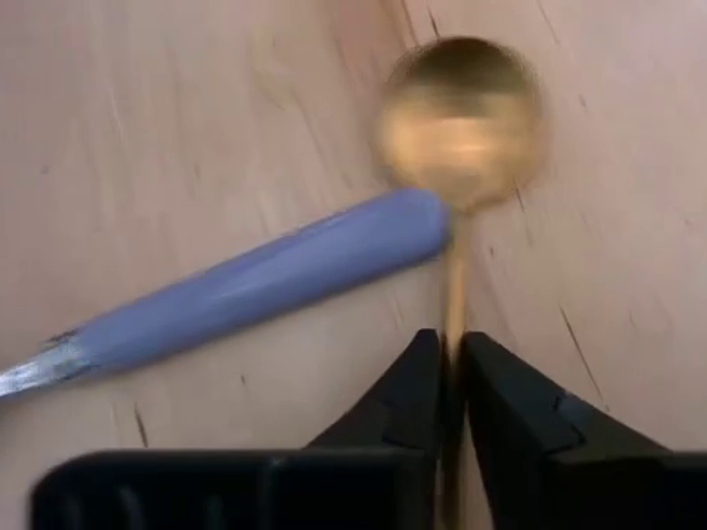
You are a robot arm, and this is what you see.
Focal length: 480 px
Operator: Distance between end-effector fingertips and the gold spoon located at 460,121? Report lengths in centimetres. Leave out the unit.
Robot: 5.6
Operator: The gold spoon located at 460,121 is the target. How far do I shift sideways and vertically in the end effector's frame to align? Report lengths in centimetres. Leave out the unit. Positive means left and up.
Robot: -0.1, +4.8
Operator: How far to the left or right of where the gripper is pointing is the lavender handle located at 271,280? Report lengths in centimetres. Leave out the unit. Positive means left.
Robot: +4.3
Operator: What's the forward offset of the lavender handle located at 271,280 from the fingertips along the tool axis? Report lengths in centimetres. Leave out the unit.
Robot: 0.6
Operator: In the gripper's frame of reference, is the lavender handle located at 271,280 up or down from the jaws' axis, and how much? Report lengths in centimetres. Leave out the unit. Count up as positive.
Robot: +1.4
